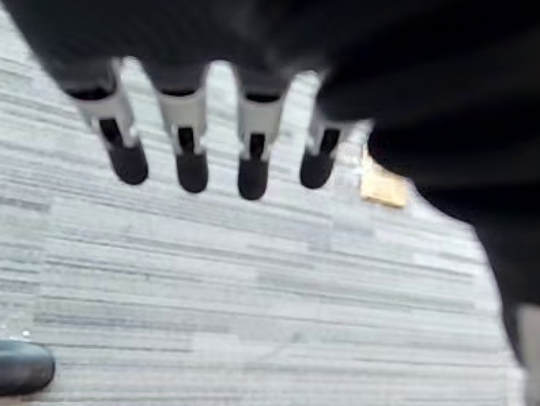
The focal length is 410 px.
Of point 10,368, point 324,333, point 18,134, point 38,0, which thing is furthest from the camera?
point 324,333

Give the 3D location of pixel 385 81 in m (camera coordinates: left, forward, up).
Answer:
(-0.020, 0.077, 0.021)

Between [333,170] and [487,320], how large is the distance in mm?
505

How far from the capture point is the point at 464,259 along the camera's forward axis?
950 mm

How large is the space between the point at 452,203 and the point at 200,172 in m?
0.074

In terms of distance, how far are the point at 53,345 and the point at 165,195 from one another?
0.275m

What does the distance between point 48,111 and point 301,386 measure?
0.592 m

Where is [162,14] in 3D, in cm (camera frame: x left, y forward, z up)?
(1.8, 7.3, 3.1)

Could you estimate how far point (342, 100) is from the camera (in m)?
0.078

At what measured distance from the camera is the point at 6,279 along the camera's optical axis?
522 millimetres

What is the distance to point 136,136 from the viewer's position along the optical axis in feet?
0.553

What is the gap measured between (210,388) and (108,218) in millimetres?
305

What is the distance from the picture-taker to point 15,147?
0.577 metres

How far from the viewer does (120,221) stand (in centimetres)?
61.2

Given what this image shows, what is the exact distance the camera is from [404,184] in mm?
922

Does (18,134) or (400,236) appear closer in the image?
(18,134)

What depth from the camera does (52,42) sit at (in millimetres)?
72

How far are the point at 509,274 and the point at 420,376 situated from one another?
81.1 cm

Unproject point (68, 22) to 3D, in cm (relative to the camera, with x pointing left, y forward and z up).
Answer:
(3.3, 7.0, 2.9)

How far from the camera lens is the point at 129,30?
2.83 inches

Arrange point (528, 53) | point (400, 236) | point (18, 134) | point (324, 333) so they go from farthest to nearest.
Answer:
point (400, 236) → point (324, 333) → point (18, 134) → point (528, 53)

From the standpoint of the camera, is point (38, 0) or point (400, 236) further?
point (400, 236)

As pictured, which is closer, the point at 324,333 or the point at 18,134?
the point at 18,134
